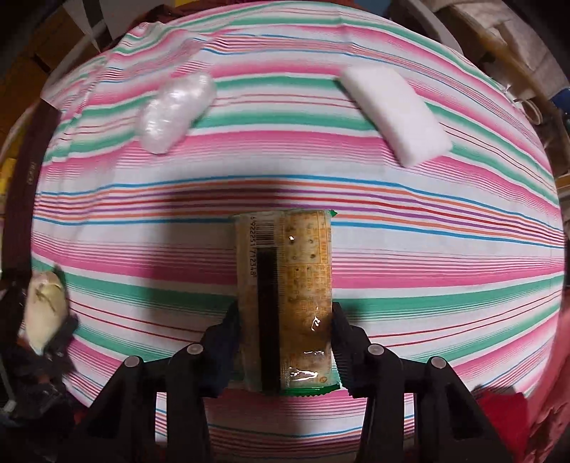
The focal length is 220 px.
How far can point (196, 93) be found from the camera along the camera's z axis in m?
0.127

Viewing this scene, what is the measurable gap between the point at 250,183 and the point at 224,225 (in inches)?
1.21

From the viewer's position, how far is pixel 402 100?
0.126 meters

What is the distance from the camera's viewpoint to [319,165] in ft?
0.440

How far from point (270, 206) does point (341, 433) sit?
16.9 cm

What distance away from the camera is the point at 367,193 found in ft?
0.434

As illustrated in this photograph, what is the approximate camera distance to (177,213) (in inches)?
5.20

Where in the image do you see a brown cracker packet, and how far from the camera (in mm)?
(289, 302), 102 mm

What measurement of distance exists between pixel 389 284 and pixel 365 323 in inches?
1.14

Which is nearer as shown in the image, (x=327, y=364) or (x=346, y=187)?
(x=327, y=364)

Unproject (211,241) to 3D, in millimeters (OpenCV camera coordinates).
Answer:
(-45, -5, 130)

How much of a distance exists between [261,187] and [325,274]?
0.222ft

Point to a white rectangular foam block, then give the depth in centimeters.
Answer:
(393,116), 12.3 centimeters

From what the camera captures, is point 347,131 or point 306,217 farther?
point 347,131

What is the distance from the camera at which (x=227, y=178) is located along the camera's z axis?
0.134 metres

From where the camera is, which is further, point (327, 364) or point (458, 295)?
point (458, 295)

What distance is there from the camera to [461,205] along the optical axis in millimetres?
131

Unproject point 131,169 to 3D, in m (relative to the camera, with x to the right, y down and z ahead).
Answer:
(-0.121, -0.063, 0.136)

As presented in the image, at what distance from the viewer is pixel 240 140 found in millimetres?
137
